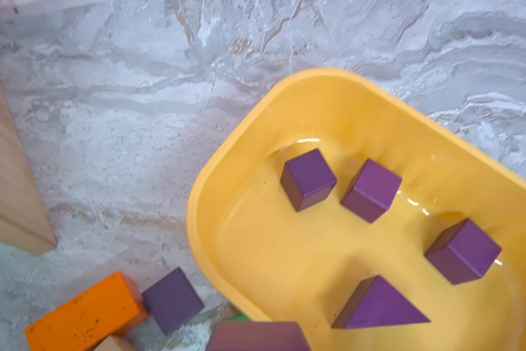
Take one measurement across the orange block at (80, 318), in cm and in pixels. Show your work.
Real size ≈ 2.9 cm
Opposite edges: (70, 301), (97, 344)
Apparent size = √((97 − 70)² + (344 − 301)²) = 51 px
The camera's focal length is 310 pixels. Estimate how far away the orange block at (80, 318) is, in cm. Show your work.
Depth = focal length × real size / apparent size = 310 × 2.9 / 51 = 17.6 cm
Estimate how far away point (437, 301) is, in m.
0.230
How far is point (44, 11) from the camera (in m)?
0.301
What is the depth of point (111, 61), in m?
0.287
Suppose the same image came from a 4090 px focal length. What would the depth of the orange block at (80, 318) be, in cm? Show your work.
Depth = focal length × real size / apparent size = 4090 × 2.9 / 51 = 232.6 cm
